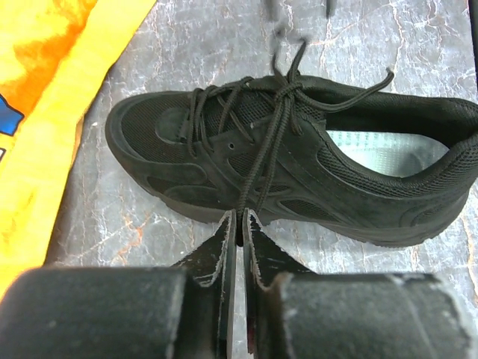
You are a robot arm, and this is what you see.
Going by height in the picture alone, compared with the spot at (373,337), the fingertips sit higher.
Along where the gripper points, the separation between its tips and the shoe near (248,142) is 5 centimetres.
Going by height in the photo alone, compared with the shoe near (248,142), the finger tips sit lower.
